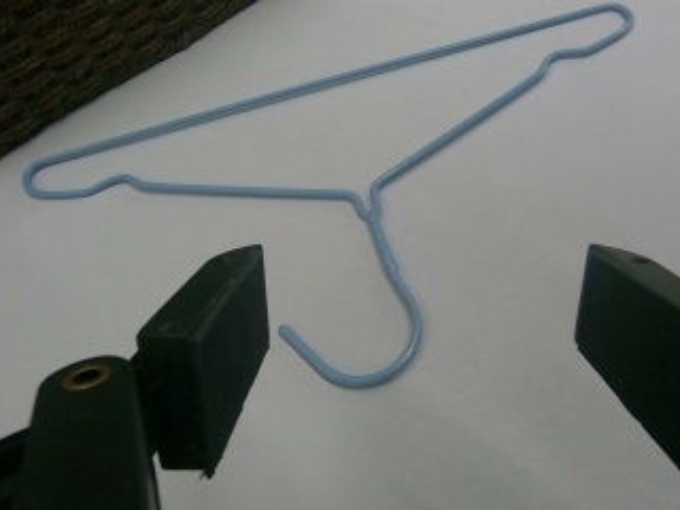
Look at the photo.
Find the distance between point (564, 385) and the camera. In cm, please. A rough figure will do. 17 centimeters.
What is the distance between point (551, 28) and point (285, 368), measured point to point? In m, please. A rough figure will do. 0.27 meters.
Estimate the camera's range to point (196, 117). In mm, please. 301 millimeters.
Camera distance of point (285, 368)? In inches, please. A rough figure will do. 8 inches.
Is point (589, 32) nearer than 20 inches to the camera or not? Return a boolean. True
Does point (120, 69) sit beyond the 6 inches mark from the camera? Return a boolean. True
